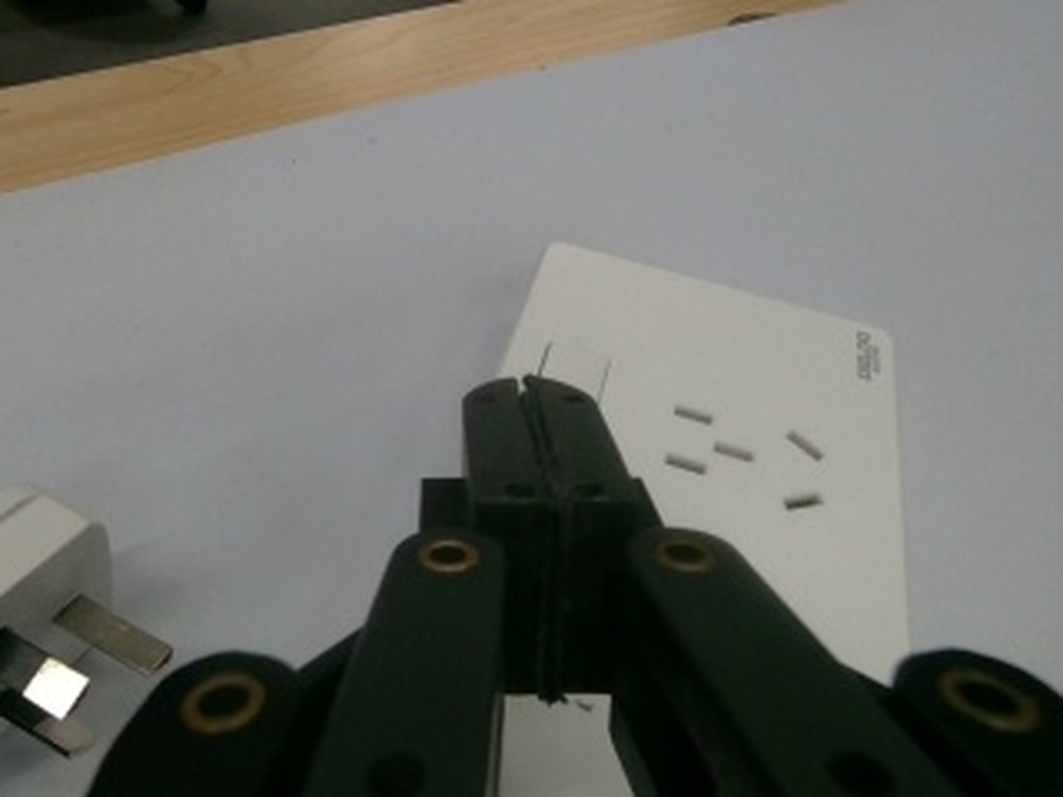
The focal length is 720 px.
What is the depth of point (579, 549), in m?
0.079
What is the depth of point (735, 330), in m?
0.165
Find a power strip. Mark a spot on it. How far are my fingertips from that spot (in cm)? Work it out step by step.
Where the fingertips would meet: at (510, 446), depth ≈ 11.4 cm
Power strip: at (739, 383), depth ≈ 15.6 cm
Ahead = object depth - fingertip depth = 15.6 - 11.4 = 4.2 cm
Right of the fingertips ≈ 5.3 cm
Down from the fingertips ≈ -1.1 cm
Total distance = √(ahead² + right² + down²) = √(4.2² + 5.3² + (-1.1)²) = 6.9 cm
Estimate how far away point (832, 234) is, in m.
0.224
